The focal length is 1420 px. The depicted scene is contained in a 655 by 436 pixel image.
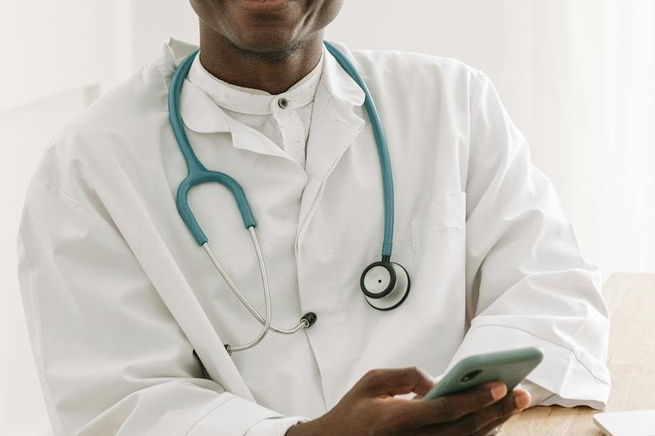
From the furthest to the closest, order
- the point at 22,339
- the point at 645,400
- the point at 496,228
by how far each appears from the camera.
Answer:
the point at 22,339, the point at 496,228, the point at 645,400

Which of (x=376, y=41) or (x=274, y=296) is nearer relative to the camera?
(x=274, y=296)

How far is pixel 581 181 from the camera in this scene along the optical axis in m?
2.98

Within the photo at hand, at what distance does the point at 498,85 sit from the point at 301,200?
1329 millimetres

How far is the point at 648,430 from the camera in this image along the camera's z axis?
1.41 metres

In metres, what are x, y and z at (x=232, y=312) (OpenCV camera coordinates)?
(-0.11, 0.11, 1.72)

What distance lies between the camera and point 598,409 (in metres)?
1.53

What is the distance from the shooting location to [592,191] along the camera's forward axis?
2.99 m

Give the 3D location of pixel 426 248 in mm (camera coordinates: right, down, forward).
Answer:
(125, 39, 1785)

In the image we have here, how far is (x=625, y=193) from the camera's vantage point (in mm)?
2964

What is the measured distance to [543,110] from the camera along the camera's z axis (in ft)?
9.79

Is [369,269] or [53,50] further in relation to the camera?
[53,50]

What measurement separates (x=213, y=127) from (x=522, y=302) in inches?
17.2

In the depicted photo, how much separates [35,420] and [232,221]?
123 cm

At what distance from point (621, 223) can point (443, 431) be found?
162 cm

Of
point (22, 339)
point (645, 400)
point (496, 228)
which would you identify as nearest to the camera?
point (645, 400)

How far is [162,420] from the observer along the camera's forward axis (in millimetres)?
1553

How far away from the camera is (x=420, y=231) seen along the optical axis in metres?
1.80

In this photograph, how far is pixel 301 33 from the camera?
1.85 metres

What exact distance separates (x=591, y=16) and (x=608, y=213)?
42 centimetres

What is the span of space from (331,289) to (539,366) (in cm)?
32

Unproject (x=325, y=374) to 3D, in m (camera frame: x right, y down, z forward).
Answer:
(0.00, 0.19, 1.70)

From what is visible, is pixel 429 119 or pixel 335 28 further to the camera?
pixel 335 28
